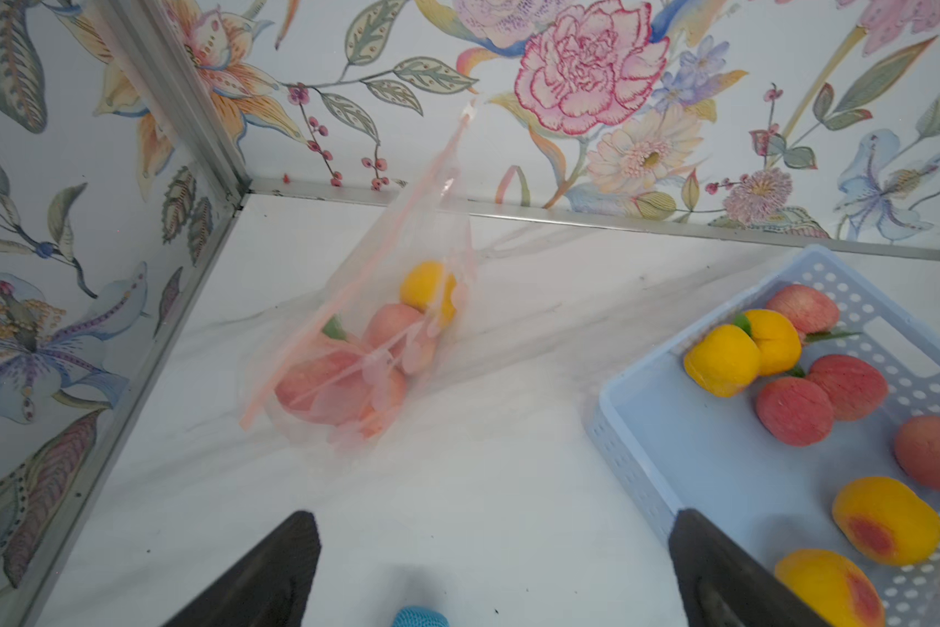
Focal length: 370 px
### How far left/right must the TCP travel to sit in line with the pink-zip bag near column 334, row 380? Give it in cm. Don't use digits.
Ten centimetres to the left

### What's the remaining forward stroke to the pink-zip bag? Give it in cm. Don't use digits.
Thirteen centimetres

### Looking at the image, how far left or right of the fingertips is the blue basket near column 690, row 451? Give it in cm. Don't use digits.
Nineteen centimetres to the right

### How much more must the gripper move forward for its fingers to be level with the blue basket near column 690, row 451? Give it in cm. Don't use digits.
Twenty centimetres

